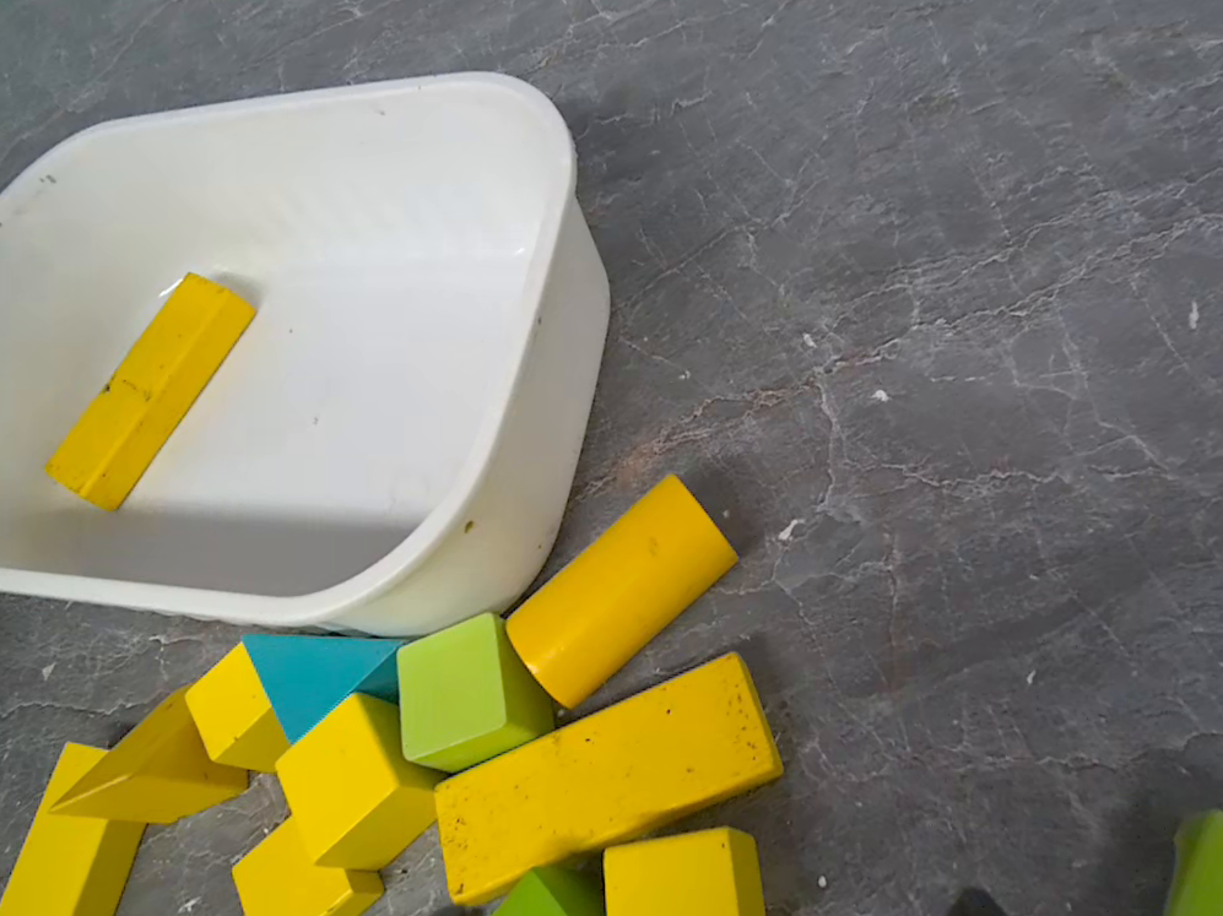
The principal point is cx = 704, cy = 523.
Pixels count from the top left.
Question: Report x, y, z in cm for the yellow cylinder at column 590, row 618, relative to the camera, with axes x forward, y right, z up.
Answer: 21.9, -2.8, -2.9

